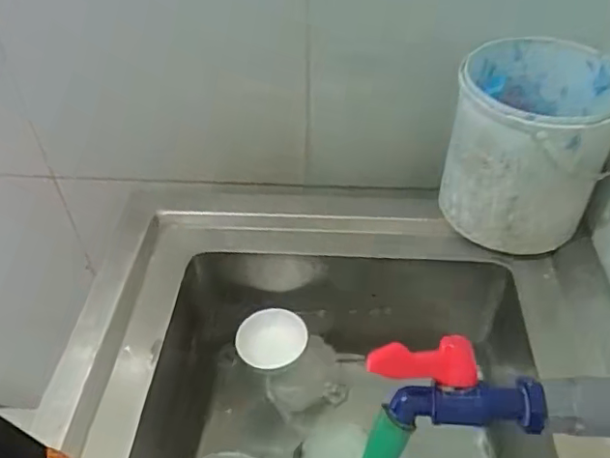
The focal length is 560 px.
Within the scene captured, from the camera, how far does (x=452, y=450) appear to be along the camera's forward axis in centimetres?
67.8

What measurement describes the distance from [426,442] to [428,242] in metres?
0.246

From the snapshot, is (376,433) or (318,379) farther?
(318,379)

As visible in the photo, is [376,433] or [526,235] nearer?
[376,433]

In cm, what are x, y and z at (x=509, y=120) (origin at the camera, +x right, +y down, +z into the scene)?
(21.2, -11.2, 57.7)

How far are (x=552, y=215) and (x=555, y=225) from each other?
0.080ft

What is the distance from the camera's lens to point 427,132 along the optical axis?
4.171 feet

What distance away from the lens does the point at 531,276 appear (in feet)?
2.245

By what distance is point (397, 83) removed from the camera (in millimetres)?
1105

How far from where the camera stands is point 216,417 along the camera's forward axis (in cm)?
72.5

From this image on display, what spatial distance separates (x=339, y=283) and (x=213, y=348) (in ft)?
0.622

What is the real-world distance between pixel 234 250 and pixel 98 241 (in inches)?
13.53

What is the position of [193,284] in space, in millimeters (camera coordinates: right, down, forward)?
(-147, 73, 747)

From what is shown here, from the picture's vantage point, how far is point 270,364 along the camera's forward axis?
717mm

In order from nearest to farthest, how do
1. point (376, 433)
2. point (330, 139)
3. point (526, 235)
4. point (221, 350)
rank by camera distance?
1. point (376, 433)
2. point (526, 235)
3. point (221, 350)
4. point (330, 139)

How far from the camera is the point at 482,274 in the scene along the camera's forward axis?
70.6cm

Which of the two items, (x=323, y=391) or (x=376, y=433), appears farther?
(x=323, y=391)

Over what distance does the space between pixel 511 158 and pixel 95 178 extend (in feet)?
2.016

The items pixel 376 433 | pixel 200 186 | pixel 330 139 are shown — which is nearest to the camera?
pixel 376 433

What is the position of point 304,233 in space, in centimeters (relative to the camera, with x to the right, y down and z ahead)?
(-0.1, 0.6, 74.2)

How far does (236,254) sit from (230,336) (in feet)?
0.388

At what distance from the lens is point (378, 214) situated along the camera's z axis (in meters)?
0.758

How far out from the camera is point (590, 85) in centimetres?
69.3
